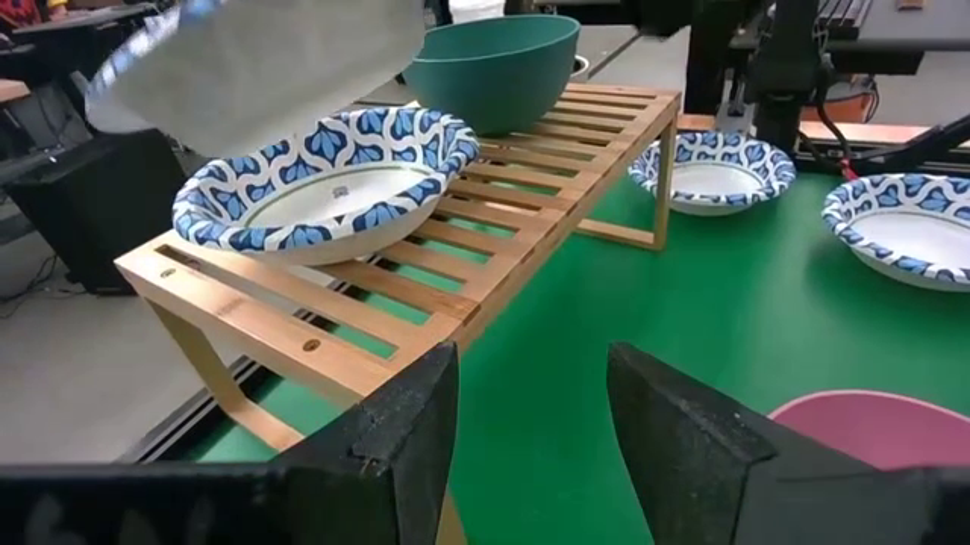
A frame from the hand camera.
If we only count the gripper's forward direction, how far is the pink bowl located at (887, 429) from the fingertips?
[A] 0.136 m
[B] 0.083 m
A
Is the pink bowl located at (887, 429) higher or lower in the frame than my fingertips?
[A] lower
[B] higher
A
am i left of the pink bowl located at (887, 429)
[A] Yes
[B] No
A
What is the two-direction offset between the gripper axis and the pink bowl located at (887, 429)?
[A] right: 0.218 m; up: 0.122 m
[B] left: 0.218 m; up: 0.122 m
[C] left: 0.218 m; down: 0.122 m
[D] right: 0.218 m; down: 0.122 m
D
